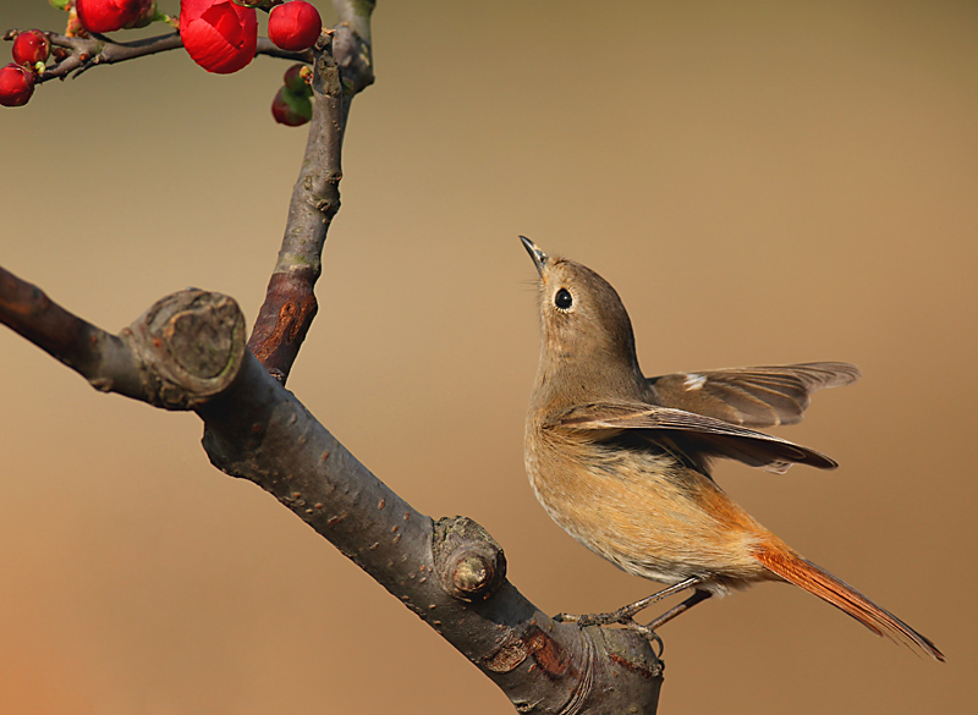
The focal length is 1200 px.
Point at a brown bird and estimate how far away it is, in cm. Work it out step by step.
Position in the image: (664, 456)
Edges: (521, 236), (943, 658)
Apparent size = sqrt((943 - 521)^2 + (658 - 236)^2) = 597 px
Real size ≈ 13.7 cm
Distance = focal length * real size / apparent size = 1200 * 13.7 / 597 = 27.5 cm
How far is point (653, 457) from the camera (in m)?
0.276
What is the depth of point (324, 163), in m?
0.234
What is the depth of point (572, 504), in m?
0.274
